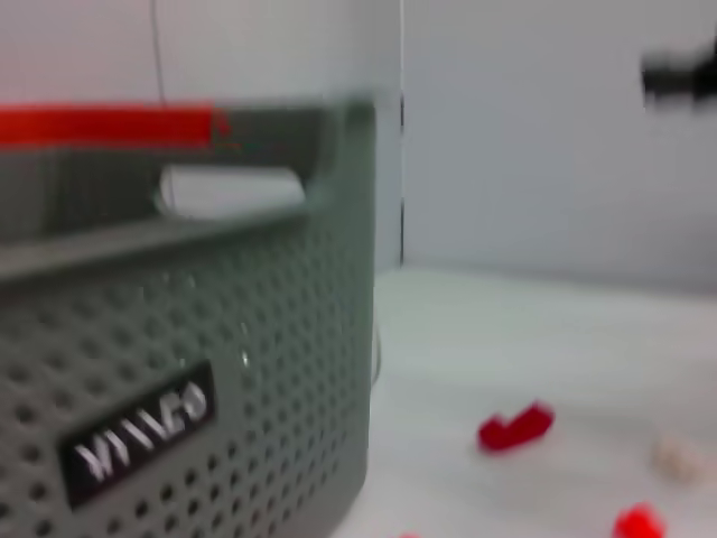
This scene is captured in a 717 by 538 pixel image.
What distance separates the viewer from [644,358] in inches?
21.63

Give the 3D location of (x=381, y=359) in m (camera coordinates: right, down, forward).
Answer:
(0.024, 0.069, 0.552)

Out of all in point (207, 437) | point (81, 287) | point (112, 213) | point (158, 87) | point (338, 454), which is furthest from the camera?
point (158, 87)

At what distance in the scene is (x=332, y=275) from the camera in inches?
11.34

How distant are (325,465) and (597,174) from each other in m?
0.580

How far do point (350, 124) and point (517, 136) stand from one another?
564mm

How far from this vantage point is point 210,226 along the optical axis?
8.04 inches

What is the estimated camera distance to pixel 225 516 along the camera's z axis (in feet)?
0.777

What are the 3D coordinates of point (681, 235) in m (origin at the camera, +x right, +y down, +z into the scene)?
(0.355, -0.041, 0.742)

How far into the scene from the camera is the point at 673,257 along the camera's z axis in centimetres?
74.9

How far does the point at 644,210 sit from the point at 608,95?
0.427ft

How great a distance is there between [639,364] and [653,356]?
0.079 feet

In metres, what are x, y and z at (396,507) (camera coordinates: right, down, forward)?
(0.023, 0.119, 0.349)

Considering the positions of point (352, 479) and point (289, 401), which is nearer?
point (289, 401)

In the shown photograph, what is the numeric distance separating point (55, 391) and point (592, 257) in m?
0.708

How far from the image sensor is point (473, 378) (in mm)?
511

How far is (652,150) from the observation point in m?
0.736

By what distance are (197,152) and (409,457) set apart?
0.219 meters

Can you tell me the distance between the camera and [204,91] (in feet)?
1.828

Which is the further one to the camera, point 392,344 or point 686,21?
point 686,21

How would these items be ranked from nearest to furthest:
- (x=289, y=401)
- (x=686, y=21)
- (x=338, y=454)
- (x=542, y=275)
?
(x=289, y=401), (x=338, y=454), (x=686, y=21), (x=542, y=275)

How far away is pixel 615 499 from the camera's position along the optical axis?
1.164ft

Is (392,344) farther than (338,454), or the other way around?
(392,344)
